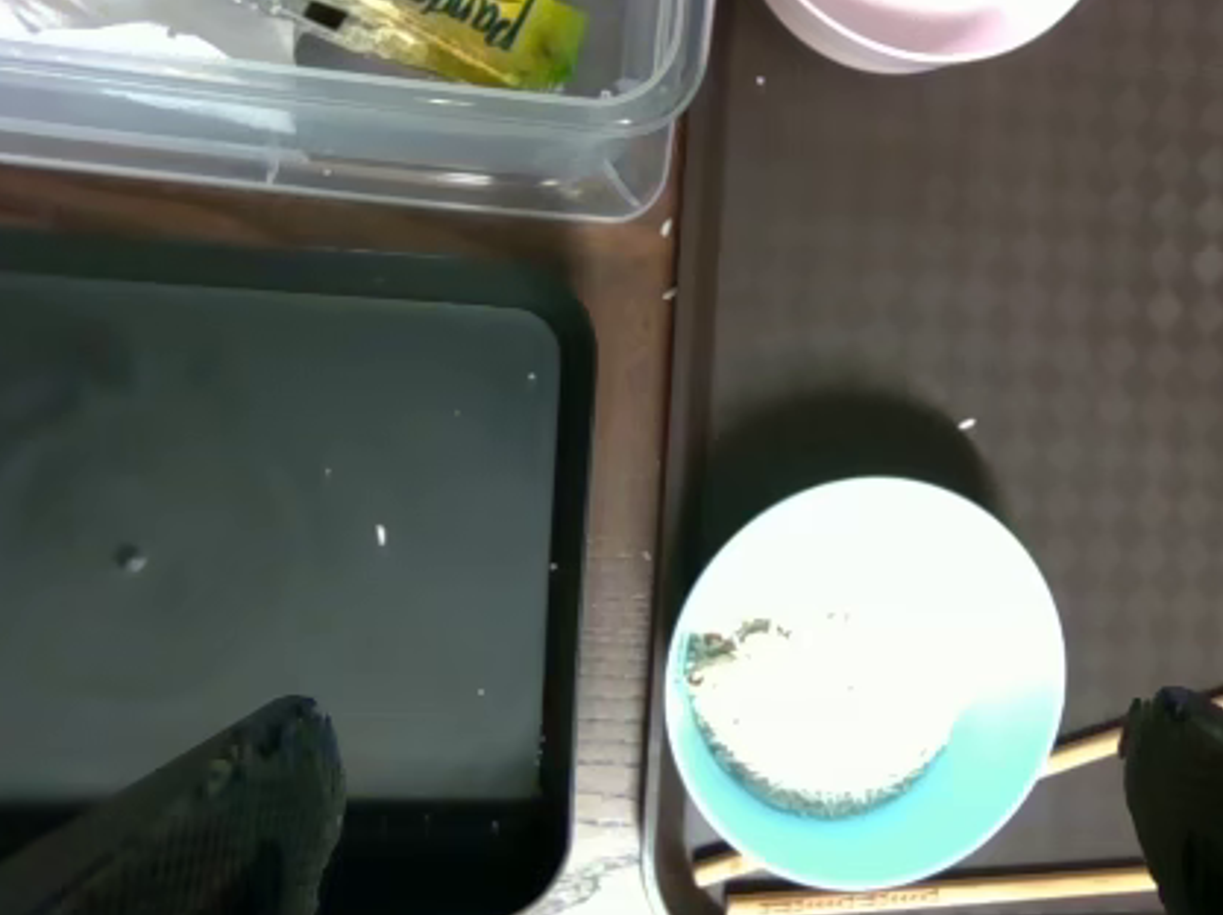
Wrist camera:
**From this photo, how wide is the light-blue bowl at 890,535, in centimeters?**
About 11.8 cm.

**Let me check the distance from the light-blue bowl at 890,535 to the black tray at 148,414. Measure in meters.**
About 0.231 m.

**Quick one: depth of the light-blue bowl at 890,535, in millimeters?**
About 307 mm.

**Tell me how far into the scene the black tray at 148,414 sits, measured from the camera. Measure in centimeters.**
About 28.5 cm.

